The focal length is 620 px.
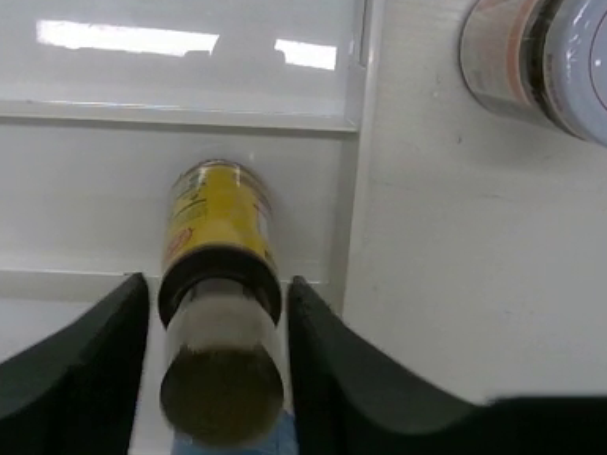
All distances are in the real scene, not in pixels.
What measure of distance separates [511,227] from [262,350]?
19.8cm

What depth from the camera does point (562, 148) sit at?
29.1cm

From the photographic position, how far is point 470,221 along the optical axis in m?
0.298

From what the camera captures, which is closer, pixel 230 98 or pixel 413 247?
pixel 230 98

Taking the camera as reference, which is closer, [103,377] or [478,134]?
[103,377]

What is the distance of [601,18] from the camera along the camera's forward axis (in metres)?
0.182

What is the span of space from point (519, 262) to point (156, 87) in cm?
18.8

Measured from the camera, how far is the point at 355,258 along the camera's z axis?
28.2cm

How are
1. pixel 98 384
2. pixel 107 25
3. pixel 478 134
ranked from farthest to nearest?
pixel 478 134 → pixel 107 25 → pixel 98 384

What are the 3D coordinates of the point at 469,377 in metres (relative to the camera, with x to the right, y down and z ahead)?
(0.083, 0.076, 0.322)

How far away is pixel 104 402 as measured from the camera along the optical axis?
0.333 feet

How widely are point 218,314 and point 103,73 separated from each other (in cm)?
15.8

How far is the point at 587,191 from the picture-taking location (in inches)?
11.72

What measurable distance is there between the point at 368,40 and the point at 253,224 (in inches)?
3.43

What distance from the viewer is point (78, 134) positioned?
26.5cm

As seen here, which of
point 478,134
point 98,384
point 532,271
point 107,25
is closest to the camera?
point 98,384

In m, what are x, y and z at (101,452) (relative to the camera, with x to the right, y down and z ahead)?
(-0.034, 0.038, 0.100)

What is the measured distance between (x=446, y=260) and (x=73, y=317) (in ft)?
0.598

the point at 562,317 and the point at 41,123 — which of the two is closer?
the point at 41,123

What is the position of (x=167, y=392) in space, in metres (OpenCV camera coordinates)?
(-0.030, 0.036, 0.133)

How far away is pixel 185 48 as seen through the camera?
0.847ft

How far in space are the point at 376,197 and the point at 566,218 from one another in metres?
0.091

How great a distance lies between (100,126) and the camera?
26.5 cm
